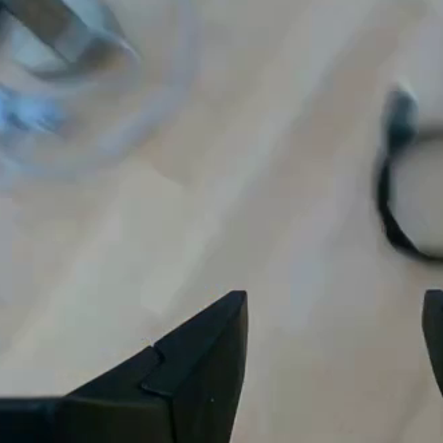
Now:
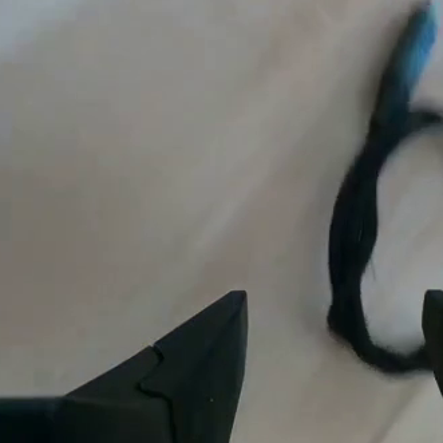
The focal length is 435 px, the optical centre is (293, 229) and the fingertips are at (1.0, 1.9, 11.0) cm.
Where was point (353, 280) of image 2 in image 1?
[394, 223]
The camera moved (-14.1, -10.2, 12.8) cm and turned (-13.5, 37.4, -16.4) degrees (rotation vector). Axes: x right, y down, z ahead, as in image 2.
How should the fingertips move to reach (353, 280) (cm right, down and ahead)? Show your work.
Match in image 1: (394, 223)
Lens distortion: small
With the camera's turn undone = (394, 223) rotated by (13.5, -37.4, 16.4) degrees = (112, 99)
Shift in x = 112 - 353 = -241 px
Pixels from centre = 112 - 293 = -181 px
Depth = (focal length × move right - pixels from centre × move ahead) / shift = (435 × (-14.1) - (-181) × 12.8) / (-241) = (-6133.5 - (-2316.8)) / (-241) = -3816.7 / (-241) = 15.8 cm
Right of the camera = (x - centre x) × depth / focal length = (353 - 293) × 15.8 / 435 = 2.2 cm
Down from the camera = (y - centre y) × depth / focal length = (280 - 229) × 15.8 / 435 = 1.9 cm
From the fingertips = (right, down, depth) - fingertips = (2.2, 1.9, 15.8) - (1.0, 1.9, 11.0) = (1.2, 0.0, 4.8) cm
Between the fingers? no
